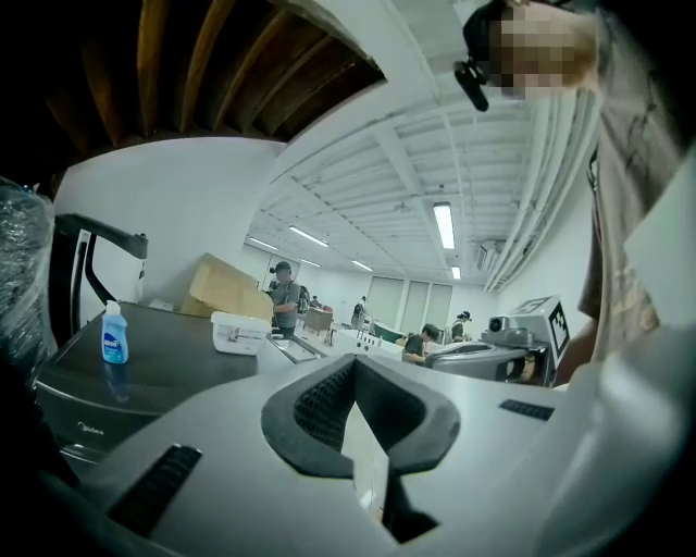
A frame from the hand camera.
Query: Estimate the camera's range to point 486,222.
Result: ~195.2 cm
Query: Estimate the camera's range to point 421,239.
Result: ~321.0 cm
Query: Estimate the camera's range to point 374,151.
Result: ~150.0 cm
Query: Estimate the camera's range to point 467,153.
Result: ~111.1 cm
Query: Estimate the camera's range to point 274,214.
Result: ~366.0 cm
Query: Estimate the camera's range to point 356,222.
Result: ~329.9 cm
